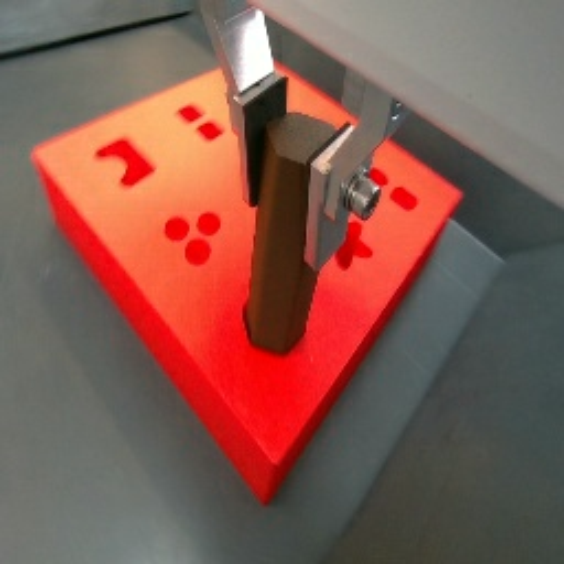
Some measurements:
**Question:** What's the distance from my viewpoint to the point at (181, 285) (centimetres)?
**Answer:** Around 19.6 centimetres.

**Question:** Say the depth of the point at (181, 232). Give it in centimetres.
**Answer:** Around 22.7 centimetres.

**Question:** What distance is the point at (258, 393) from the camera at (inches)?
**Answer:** Around 6.7 inches.

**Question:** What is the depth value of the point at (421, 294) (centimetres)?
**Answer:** Around 28.9 centimetres.

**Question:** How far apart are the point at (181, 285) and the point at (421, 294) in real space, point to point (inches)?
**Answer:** Around 7.9 inches.

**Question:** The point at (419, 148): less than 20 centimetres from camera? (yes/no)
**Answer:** No.

